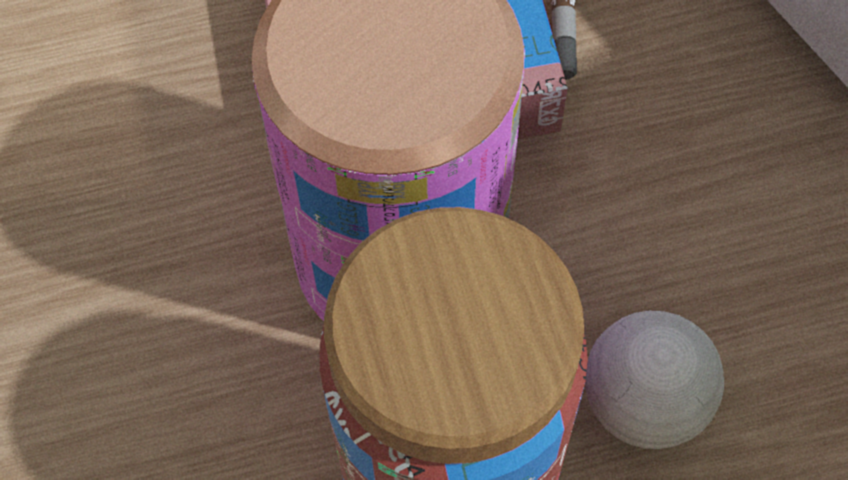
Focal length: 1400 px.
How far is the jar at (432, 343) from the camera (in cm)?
30.1
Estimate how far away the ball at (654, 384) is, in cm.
39.9
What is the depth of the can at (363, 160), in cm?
35.7
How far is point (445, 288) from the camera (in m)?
0.303
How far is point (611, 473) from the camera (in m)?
0.414
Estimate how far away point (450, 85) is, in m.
0.330
